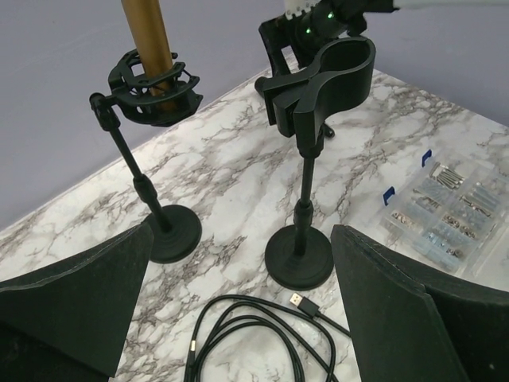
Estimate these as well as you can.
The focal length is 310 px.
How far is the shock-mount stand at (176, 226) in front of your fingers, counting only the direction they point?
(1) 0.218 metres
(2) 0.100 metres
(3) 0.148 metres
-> 1
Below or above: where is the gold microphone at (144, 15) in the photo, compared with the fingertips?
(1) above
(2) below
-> 1
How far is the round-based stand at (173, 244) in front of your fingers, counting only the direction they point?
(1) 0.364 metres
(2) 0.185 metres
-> 2
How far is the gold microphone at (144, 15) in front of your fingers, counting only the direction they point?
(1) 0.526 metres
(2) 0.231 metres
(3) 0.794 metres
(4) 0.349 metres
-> 2
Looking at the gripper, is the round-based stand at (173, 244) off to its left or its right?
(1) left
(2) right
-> 1
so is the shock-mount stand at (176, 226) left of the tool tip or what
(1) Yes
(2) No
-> 1
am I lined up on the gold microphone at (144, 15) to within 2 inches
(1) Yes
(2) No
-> 2
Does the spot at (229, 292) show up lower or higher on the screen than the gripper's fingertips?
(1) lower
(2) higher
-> 1
